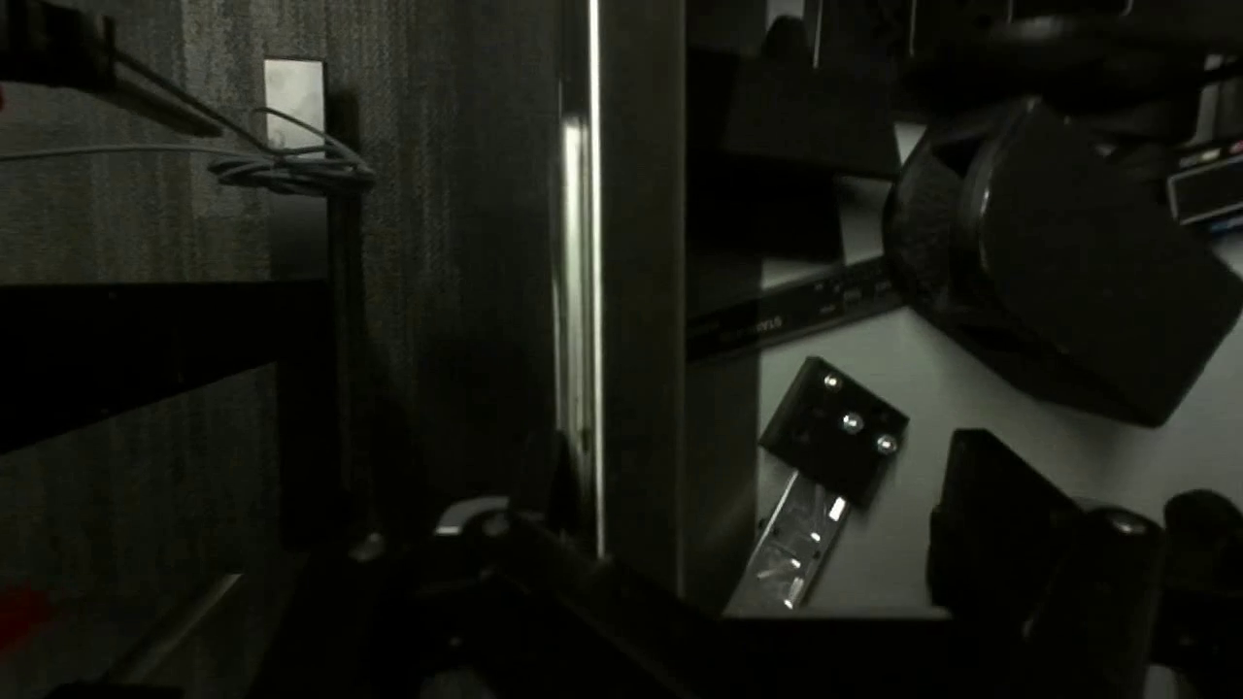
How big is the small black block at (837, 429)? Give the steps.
True size ~ 3.0 cm
Edges: (809, 476), (864, 388)
Size in the image = sqrt((864 - 809)**2 + (476 - 388)**2) = 104 px
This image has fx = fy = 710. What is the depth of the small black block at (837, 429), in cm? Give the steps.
Distance = focal length * true size / size in the image = 710 * 3.0 / 104 = 20.5 cm
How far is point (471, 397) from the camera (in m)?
1.058
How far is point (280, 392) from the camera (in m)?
0.963
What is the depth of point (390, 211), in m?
1.011
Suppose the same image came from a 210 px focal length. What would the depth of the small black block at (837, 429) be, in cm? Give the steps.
Distance = focal length * true size / size in the image = 210 * 3.0 / 104 = 6.1 cm
